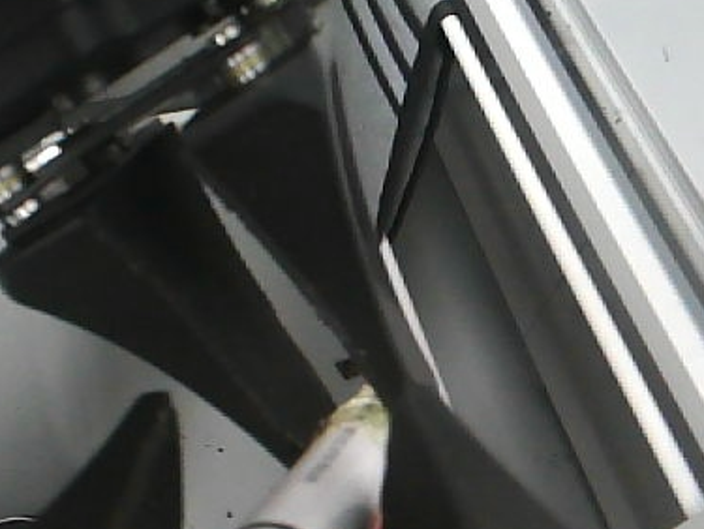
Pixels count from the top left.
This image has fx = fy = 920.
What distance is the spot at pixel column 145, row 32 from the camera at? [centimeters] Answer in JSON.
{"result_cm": 12.2}

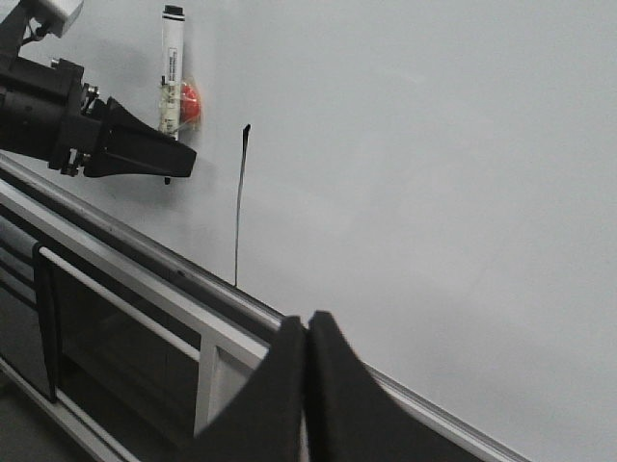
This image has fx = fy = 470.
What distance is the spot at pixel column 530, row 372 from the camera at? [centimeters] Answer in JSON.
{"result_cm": 29.5}

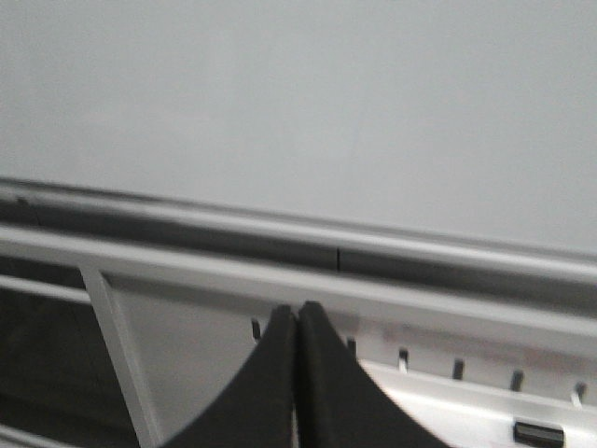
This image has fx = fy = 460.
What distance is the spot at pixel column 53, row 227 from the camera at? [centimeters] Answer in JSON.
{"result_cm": 38.2}

